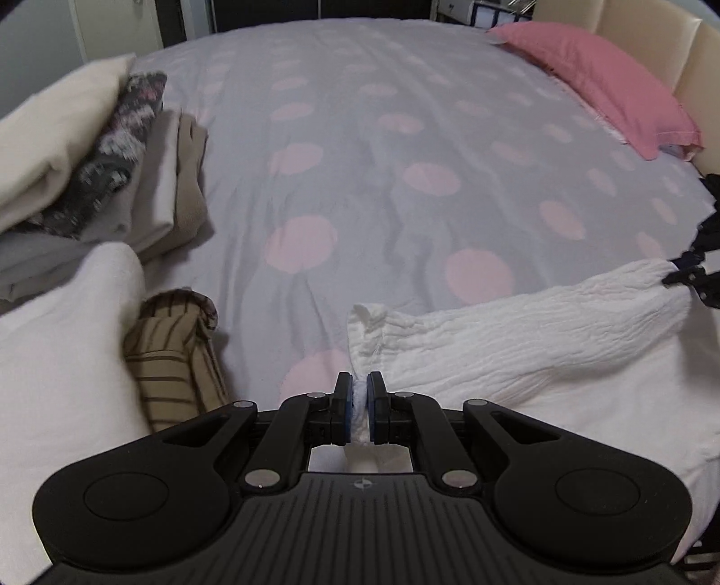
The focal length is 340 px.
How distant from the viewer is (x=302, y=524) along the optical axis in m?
0.049

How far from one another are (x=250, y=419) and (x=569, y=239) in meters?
0.395

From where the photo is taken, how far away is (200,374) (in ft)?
0.538

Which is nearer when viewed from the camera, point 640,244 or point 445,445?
point 445,445

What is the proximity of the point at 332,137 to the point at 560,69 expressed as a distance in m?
0.783

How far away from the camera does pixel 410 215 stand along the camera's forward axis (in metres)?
0.340

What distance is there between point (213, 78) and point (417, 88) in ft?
1.409

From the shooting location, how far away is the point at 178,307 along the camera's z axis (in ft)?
0.629

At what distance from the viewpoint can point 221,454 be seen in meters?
0.067

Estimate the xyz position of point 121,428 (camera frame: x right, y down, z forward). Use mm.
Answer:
(-101, 52, 108)

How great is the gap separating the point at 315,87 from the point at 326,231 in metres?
0.373

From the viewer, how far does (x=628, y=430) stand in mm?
214

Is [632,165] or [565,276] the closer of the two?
[565,276]

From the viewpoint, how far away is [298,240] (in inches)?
12.29

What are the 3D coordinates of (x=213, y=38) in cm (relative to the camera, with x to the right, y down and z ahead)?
(-50.7, -90.2, 79.4)

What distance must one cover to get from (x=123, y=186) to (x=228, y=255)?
0.123 metres

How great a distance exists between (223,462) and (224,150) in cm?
43.4

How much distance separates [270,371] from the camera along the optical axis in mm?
243

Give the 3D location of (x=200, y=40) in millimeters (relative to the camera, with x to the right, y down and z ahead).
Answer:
(-564, -923, 803)

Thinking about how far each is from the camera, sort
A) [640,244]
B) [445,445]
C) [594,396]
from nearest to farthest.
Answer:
[445,445]
[594,396]
[640,244]

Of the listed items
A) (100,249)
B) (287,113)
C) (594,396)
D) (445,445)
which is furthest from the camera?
(287,113)

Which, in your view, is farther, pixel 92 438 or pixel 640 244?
pixel 640 244

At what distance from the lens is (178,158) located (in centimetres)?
31.5
